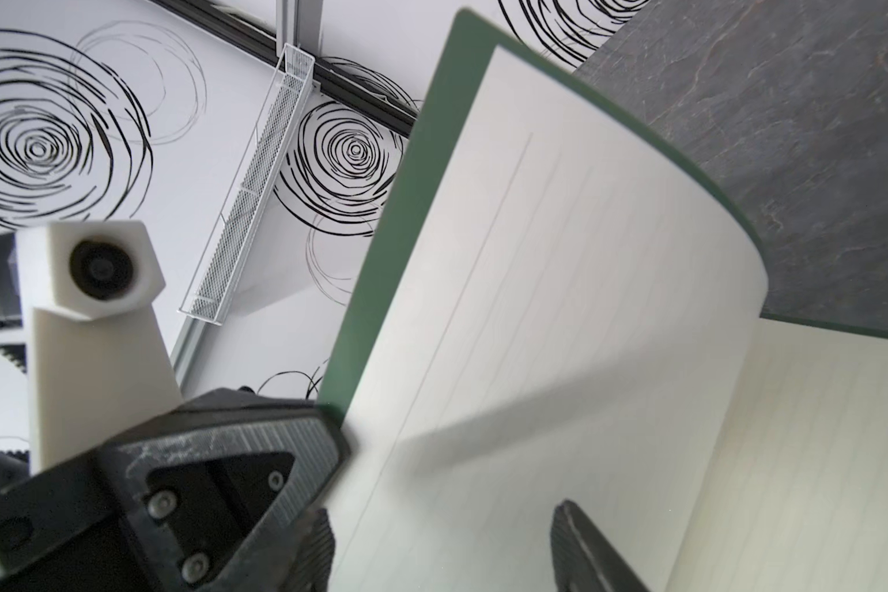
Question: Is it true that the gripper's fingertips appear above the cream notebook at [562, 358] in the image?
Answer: no

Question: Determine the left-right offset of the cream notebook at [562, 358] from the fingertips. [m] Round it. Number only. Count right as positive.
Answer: 0.03

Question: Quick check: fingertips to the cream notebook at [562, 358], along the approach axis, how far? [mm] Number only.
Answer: 32

